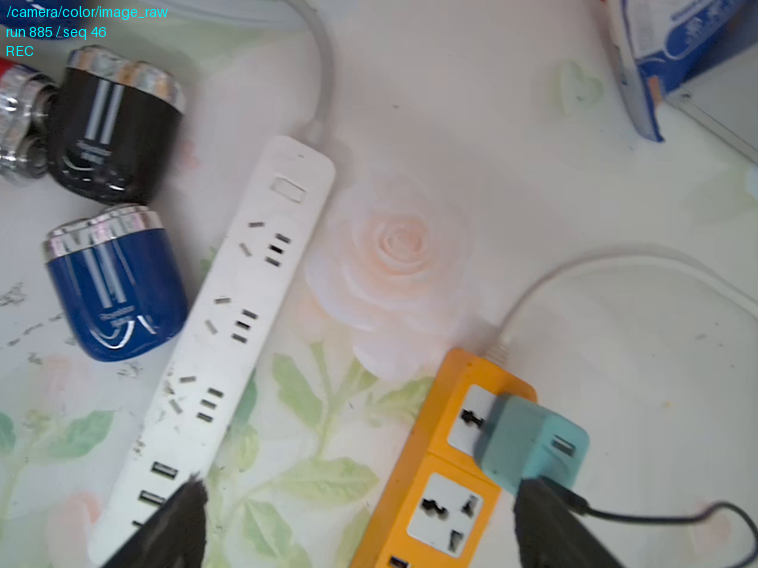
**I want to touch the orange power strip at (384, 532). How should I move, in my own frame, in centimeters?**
Right: 1.2 cm, down: 13.3 cm and forward: 7.5 cm.

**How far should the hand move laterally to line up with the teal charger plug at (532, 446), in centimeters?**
Right: 7.6 cm.

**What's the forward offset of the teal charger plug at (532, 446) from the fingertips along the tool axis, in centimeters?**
6.5 cm.

